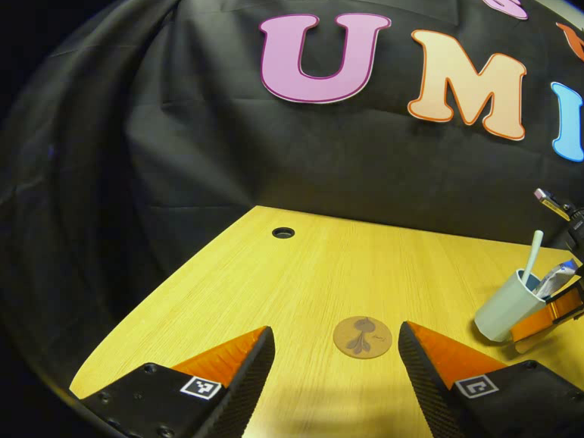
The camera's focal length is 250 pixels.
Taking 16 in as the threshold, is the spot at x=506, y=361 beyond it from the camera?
nope
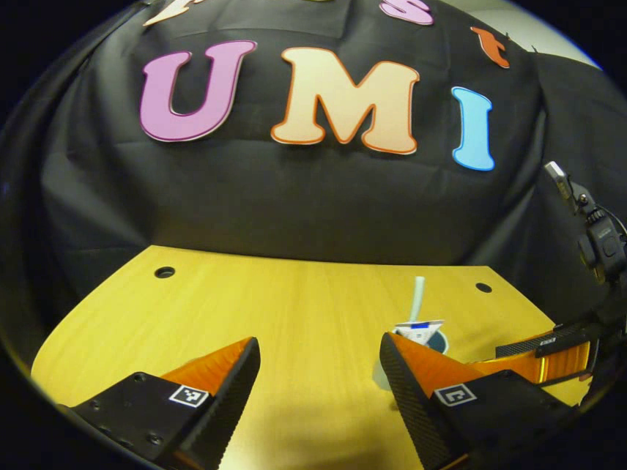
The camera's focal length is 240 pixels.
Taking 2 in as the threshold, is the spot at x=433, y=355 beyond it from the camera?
yep
